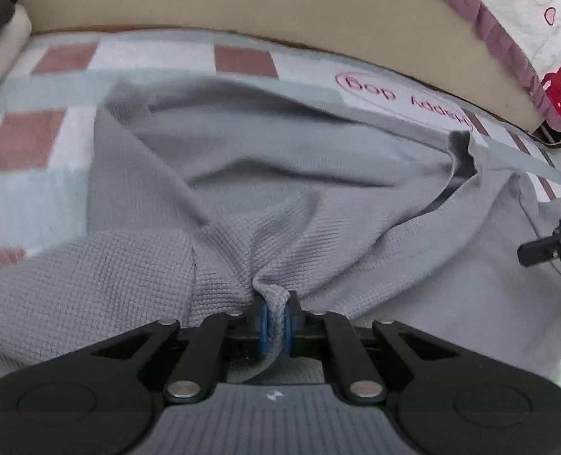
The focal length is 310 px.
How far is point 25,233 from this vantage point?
0.144 metres

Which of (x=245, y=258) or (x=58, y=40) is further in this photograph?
(x=58, y=40)

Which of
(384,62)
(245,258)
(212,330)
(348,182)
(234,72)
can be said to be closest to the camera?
(212,330)

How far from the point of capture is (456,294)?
203 millimetres

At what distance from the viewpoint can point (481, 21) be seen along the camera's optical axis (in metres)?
0.324

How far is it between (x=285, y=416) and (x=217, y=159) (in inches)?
7.01

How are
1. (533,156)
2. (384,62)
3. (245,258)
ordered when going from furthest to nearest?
(533,156) → (384,62) → (245,258)

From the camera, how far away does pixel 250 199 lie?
0.198m

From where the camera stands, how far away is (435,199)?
24.5cm

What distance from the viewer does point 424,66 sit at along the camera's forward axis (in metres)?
0.400

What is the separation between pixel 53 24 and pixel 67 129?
0.660ft

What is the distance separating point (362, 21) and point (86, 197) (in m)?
0.375

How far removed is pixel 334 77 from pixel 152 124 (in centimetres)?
23.5

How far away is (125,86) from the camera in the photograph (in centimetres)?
21.7

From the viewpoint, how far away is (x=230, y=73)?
28.6 centimetres

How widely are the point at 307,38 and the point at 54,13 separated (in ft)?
1.056

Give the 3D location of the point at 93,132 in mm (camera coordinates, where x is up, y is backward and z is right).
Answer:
(67, -181, -129)

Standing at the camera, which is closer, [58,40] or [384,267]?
[384,267]

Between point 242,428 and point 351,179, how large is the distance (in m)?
0.204

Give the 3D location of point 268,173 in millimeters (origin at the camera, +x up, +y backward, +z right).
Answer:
(38, -216, -8)

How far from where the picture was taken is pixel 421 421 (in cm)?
4.9

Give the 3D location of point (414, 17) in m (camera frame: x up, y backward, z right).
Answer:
(0.288, -0.325, 0.183)

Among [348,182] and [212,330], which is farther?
[348,182]
